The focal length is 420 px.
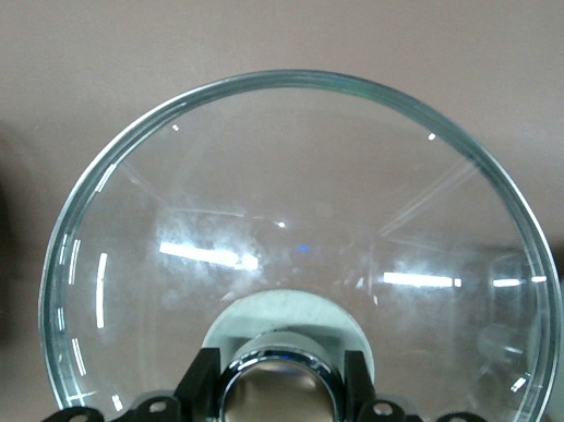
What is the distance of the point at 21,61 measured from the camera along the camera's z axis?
0.497 meters

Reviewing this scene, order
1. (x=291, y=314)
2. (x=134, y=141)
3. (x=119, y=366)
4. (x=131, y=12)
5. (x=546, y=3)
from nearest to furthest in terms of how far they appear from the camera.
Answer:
(x=291, y=314) → (x=134, y=141) → (x=119, y=366) → (x=546, y=3) → (x=131, y=12)

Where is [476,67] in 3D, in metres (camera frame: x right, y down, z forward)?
(0.196, -0.145, 0.419)

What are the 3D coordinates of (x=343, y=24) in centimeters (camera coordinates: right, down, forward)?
(6.3, -19.0, 43.4)

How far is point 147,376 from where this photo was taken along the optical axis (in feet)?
0.767

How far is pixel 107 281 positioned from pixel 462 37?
394 mm

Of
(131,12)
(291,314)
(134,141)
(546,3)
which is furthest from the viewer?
(131,12)

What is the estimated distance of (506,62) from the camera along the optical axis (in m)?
0.414

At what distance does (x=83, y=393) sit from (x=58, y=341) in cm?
3.0

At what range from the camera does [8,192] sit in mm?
529

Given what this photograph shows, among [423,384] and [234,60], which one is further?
[234,60]

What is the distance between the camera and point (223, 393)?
0.135 metres

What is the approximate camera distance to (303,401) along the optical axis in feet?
0.423

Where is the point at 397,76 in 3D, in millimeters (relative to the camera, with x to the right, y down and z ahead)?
(120, -138, 434)

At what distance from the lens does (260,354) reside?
0.440 ft

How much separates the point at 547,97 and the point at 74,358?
0.460 m

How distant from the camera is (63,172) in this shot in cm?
51.3

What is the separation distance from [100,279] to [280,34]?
329mm

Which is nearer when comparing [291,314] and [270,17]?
[291,314]

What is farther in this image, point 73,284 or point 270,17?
point 270,17

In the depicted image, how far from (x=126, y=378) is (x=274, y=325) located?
0.115 metres

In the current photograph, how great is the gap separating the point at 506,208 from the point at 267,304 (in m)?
0.122

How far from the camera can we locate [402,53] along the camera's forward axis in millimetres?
429
